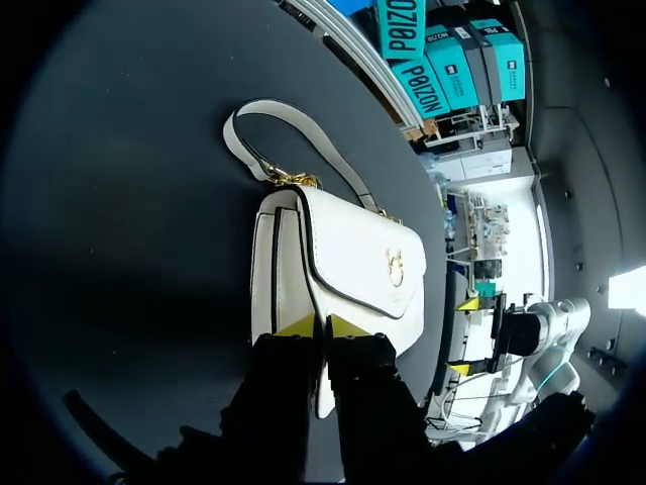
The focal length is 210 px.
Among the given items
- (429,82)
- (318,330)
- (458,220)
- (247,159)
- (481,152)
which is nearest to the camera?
(318,330)

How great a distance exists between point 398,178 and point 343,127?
17.0cm

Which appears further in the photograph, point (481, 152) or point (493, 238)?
point (493, 238)

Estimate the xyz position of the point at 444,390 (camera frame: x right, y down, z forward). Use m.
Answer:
(0.658, 0.806, 0.798)

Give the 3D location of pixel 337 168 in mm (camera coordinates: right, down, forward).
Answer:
(16, -77, 218)

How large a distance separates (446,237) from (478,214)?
1396 mm

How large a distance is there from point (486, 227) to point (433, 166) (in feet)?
6.976

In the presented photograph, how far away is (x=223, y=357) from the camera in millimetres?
112

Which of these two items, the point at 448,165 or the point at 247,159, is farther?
the point at 448,165

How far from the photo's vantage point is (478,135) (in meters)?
2.500

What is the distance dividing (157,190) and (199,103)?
0.233 ft

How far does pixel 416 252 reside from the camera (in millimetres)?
213

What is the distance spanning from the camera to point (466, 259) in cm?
364.8

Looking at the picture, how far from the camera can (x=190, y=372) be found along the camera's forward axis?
0.093m

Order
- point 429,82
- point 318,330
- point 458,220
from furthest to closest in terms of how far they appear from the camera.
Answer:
point 458,220
point 429,82
point 318,330

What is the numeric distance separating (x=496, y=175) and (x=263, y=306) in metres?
4.706

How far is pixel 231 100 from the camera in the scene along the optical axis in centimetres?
13.0

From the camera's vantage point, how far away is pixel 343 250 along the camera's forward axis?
0.123m

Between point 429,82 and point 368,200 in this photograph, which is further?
point 429,82

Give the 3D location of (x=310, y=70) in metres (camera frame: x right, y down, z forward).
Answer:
(-0.015, -0.217, 0.208)

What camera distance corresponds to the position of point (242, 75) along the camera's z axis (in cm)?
13.7

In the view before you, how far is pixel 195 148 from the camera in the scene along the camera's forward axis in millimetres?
111

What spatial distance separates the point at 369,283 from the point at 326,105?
0.700 feet
